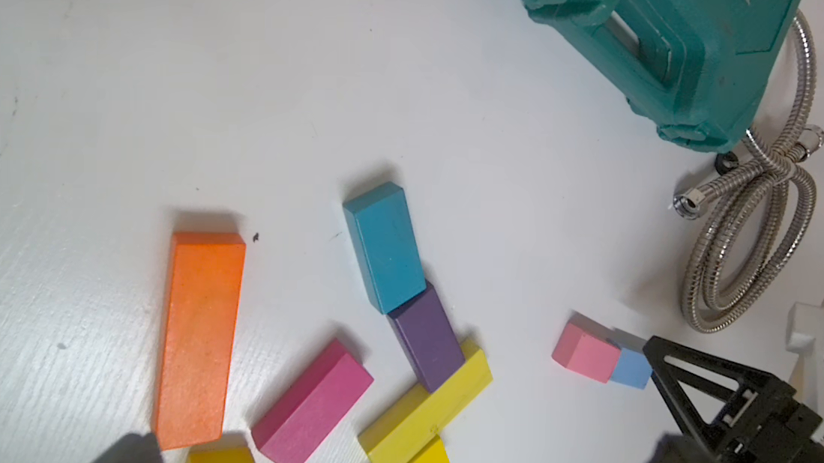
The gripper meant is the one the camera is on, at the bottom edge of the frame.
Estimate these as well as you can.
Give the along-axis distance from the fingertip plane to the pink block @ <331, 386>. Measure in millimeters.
124mm more.
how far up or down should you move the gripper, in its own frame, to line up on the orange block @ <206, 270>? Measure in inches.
The up/down offset of the orange block @ <206, 270> from the tool axis, in the gripper's frame, is 1.6in down.
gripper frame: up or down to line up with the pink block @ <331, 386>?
For pointing at the pink block @ <331, 386>, the required vertical shift in the gripper's own frame is down.
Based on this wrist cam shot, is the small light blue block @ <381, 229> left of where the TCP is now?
Yes
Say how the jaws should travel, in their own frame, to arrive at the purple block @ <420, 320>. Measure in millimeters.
Using the gripper's own axes, the move from the fingertips to the purple block @ <420, 320> is 7mm to the right, 108mm down and 157mm forward.
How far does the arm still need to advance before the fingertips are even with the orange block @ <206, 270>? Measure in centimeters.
Around 10.9cm forward.
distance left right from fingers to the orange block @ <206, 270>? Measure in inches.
Something like 3.3in to the left.
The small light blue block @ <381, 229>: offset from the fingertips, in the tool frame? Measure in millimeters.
You'd move 13mm to the left, 49mm down and 153mm forward.
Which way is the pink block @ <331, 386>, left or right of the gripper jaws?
Left, I think.
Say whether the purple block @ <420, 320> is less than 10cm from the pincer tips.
No
